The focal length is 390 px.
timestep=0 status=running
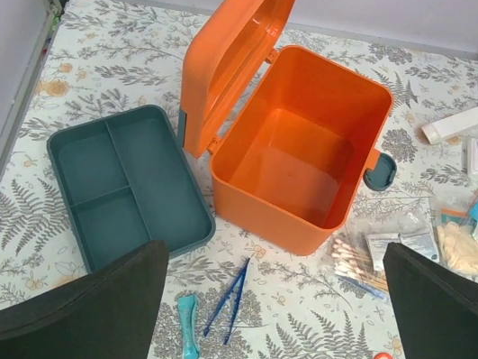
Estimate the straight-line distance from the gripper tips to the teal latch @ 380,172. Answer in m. 0.332
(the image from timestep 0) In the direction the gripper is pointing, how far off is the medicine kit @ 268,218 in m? 0.182
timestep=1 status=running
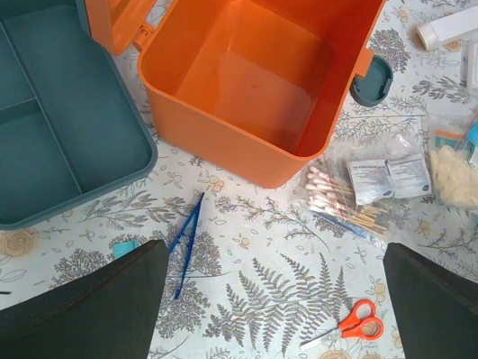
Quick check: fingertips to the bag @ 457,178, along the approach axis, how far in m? 0.236
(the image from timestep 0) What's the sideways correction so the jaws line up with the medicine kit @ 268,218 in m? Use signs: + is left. 0.014
